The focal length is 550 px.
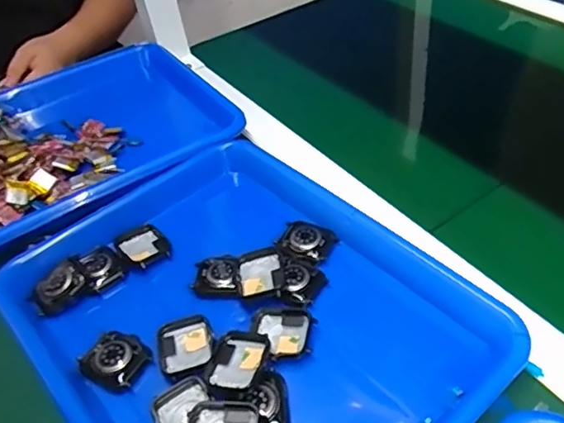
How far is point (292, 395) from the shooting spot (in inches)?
14.05

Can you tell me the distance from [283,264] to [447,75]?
0.726 metres

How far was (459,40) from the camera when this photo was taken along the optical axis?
0.969m

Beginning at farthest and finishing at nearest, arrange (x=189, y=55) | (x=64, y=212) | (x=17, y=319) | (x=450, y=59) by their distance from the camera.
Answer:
(x=450, y=59)
(x=189, y=55)
(x=64, y=212)
(x=17, y=319)

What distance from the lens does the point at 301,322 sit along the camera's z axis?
39.2cm

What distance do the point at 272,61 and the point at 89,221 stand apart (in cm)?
49.7

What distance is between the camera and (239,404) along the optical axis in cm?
34.2

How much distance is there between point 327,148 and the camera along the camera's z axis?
3.485 feet

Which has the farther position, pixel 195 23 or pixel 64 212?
pixel 195 23

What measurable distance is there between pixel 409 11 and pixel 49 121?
0.572 meters

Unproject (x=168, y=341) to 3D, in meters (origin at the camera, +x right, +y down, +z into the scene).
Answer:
(-0.080, 0.092, 0.394)

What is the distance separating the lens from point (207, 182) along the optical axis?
20.29 inches

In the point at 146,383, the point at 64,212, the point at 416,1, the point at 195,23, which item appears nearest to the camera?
the point at 146,383

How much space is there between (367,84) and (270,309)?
676mm

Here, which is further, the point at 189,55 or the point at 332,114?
the point at 332,114

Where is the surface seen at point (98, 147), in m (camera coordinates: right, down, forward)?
(-0.187, -0.066, 0.573)

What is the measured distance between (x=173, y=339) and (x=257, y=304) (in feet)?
0.208

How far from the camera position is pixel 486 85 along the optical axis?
101.3 centimetres

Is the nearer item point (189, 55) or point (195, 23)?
point (189, 55)

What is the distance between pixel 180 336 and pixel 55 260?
5.29 inches

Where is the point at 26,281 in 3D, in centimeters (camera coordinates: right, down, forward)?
(-20.1, 5.5, 44.3)

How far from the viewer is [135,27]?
99.3 cm

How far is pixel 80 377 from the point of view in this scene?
39.0 centimetres
